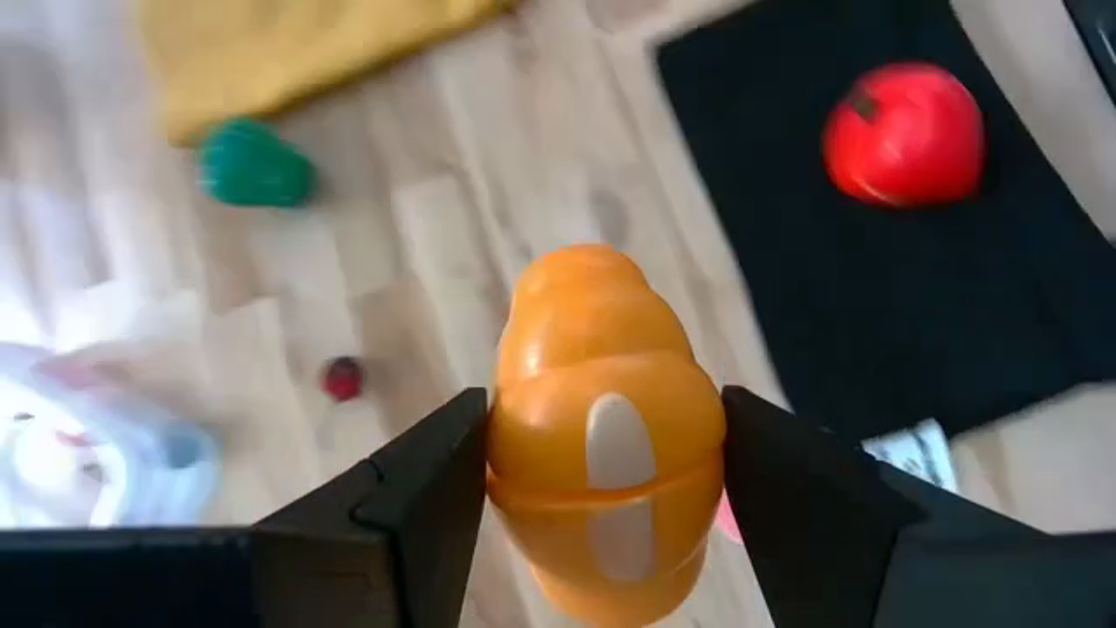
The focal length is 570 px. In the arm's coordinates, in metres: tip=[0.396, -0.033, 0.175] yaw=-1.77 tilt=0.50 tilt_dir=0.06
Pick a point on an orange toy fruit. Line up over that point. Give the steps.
Orange toy fruit: pixel (600, 435)
Going straight down, the gripper lands at: (613, 417)
Gap right in the image ≈ 0.000 m
Gap up in the image ≈ -0.001 m
Image right, in the arm's axes = (cos(yaw), sin(yaw)) = (cos(-1.77), sin(-1.77)) = (-0.198, -0.980)
Image up, in the arm's axes = (-sin(yaw), cos(yaw)) = (0.980, -0.198)
Move = gap right × image right + gap up × image up = 0.000 × (-0.198, -0.980) + (-0.001) × (0.980, -0.198) = (-0.001, 0.000) m
Target = tip + move = (0.396, -0.033) + (-0.001, 0.000) = (0.395, -0.033) m
Length of the move = √((-0.001)² + 0.000²) = 0.001 m
Lined up already (within 0.02 m)? 0.001 < 0.02, so yes
